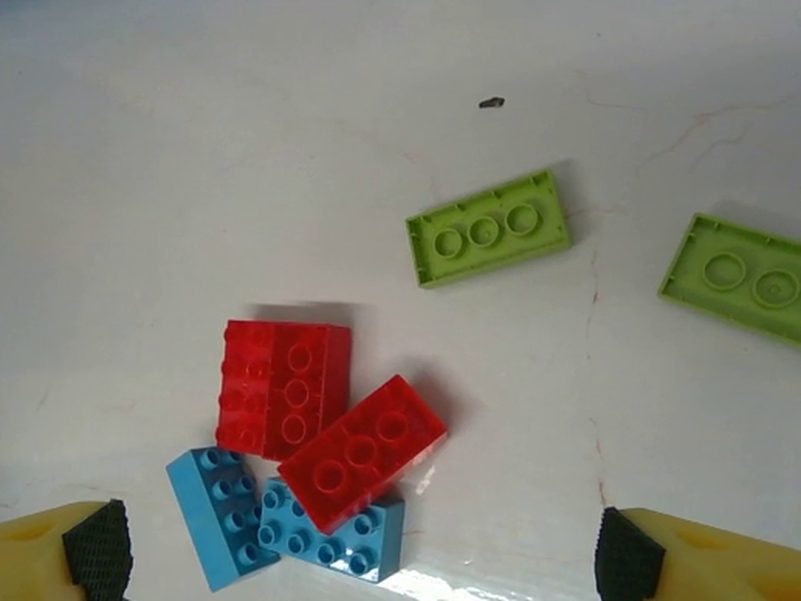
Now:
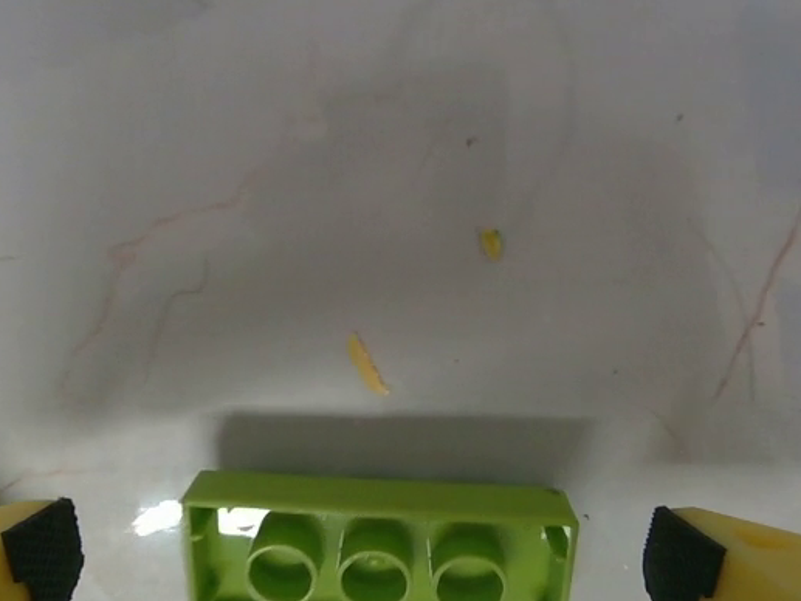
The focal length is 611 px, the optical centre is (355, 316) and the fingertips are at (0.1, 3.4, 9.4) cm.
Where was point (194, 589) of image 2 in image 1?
[675, 260]
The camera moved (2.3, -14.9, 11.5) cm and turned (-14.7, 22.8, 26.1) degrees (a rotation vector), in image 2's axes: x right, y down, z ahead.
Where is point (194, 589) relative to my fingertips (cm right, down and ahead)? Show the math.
Match in image 1: (675, 260)
Lens distortion: small
Without the rotation = (675, 260) rotated by (14.7, -22.8, -26.1) degrees = (338, 31)
Disparity in y = 31 - 589 = -558 px
Pixels from centre = 31 - 316 = -285 px
Depth = (focal length * move down - pixels from centre * move ahead) / disparity = (611 * (-14.9) - (-285) * 11.5) / (-558) = (-9103.9 - (-3277.5)) / (-558) = -5826.4 / (-558) = 10.4 cm
Right of the camera = (x - centre x) * depth / focal length = (194 - 355) * 10.4 / 611 = -2.7 cm
Down from the camera = (y - centre y) * depth / focal length = (589 - 316) * 10.4 / 611 = 4.6 cm
From the fingertips = (right, down, depth) - fingertips = (-2.7, 4.6, 10.4) - (0.1, 3.4, 9.4) = (-2.8, 1.2, 1.0) cm
Between the fingers? maybe
